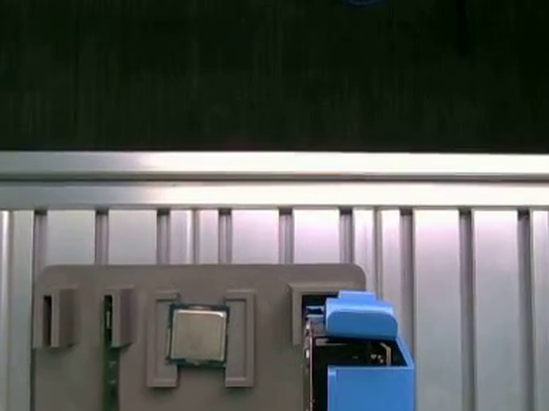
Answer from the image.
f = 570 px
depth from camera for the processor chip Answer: 34.3cm
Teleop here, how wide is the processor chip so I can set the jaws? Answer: 3.4cm
